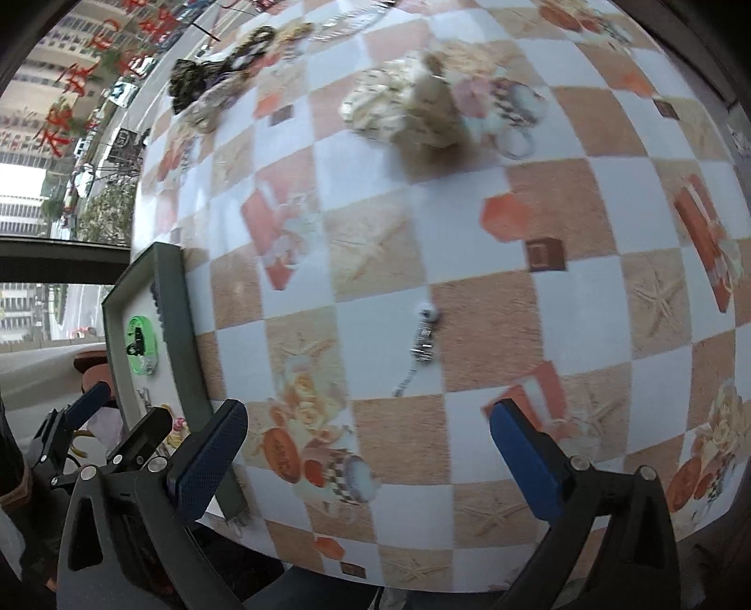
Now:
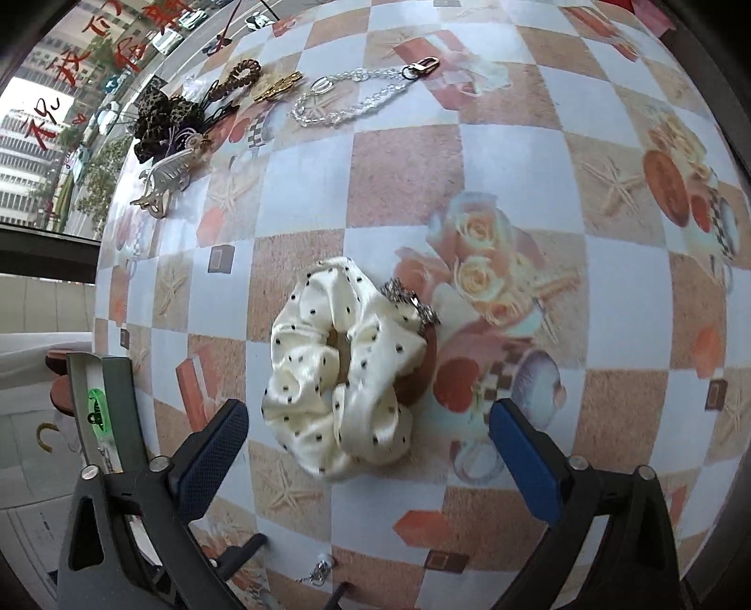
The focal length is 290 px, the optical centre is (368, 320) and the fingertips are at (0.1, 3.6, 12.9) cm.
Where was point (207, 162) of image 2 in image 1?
[251, 82]
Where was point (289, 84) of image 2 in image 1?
[305, 28]
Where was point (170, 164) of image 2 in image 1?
[217, 91]
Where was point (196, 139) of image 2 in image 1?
[235, 74]
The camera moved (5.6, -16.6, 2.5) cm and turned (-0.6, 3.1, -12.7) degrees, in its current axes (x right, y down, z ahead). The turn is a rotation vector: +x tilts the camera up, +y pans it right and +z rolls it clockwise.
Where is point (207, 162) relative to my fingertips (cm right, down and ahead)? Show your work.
Same point in image 1: (251, 82)
Lens distortion: too large to triangulate
Estimated depth ≈ 19.7 cm
Right of the camera ≈ -14.1 cm
Down from the camera ≈ -13.9 cm
From the fingertips = (right, down, depth) − fingertips = (-14.1, -13.9, 19.7) − (0.1, 3.6, 12.9) = (-14.2, -17.5, 6.8) cm
Would closing now pinch that exact spot? no
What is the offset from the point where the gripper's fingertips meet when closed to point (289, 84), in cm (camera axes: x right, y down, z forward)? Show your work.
Same point in image 1: (305, 28)
Lens distortion: too large to triangulate
Estimated depth ≈ 16.9 cm
Right of the camera ≈ -6.3 cm
Down from the camera ≈ -19.1 cm
From the fingertips = (right, down, depth) − fingertips = (-6.3, -19.1, 16.9) − (0.1, 3.6, 12.9) = (-6.4, -22.7, 4.0) cm
Would closing now pinch that exact spot? no
